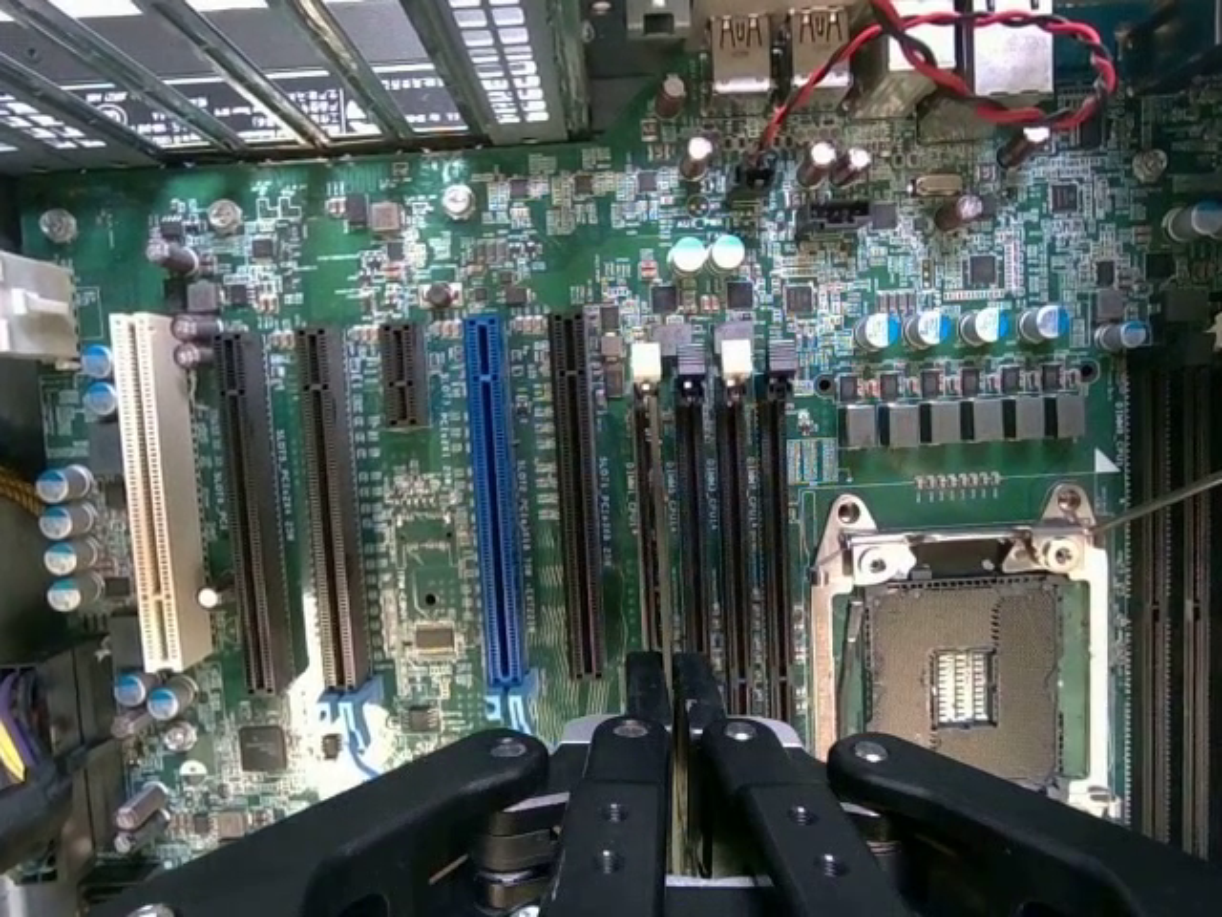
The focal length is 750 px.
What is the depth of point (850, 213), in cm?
17.9
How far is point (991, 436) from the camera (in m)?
0.184
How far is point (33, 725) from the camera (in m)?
0.163
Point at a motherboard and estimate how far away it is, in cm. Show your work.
Location: (440, 430)
Opposite edges: (91, 475), (1126, 427)
Apparent size = √((1126 - 91)² + (475 - 427)²) = 1036 px
Physical size ≈ 26.4 cm
Depth = focal length · physical size / apparent size = 750 · 26.4 / 1036 = 19.1 cm
